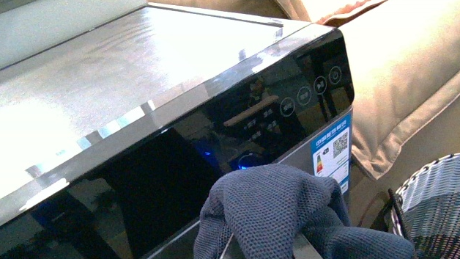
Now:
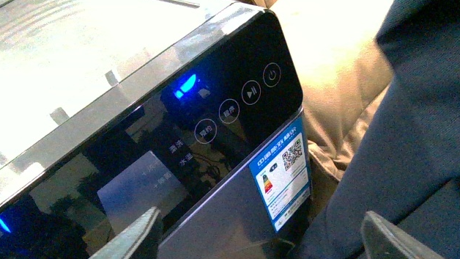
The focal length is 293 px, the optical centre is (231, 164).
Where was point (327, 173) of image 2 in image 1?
[365, 170]
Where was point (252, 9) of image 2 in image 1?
[325, 28]
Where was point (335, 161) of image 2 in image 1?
[371, 163]
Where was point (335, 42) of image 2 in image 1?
[374, 70]
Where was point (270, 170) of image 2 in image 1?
[323, 153]
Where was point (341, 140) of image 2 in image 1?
[376, 147]
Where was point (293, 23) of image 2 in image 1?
hidden
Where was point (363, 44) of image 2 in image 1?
[397, 73]
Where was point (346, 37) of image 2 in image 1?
[382, 67]
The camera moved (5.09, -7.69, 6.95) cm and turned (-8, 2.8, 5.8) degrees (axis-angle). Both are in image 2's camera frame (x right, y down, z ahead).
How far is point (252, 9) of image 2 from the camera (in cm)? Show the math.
Same point in image 1: (325, 28)
Lens distortion: small
Without the rotation = (325, 28) rotated by (8, -2.8, -5.8) degrees = (299, -32)
Disparity in x = 299 - 252 = 47 px
Pixels from centre = 299 - 231 = 68 px
Depth = (focal length * move right - pixels from centre * move ahead) / disparity = (293 * 5.09 - 68 * 6.95) / 47 = (1491.37 - 472.6) / 47 = 1018.77 / 47 = 21.7 cm
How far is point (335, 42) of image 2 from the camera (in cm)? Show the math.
Same point in image 1: (374, 70)
Lens distortion: small
Without the rotation = (374, 70) rotated by (8, -2.8, -5.8) degrees = (352, 11)
Disparity in y = 11 - 42 = -31 px
Pixels from centre = 11 - 164 = -153 px
Depth = (focal length * move down - pixels from centre * move ahead) / disparity = (293 * (-7.69) - (-153) * 6.95) / (-31) = (-2253.17 - (-1063.35)) / (-31) = -1189.82 / (-31) = 38.4 cm
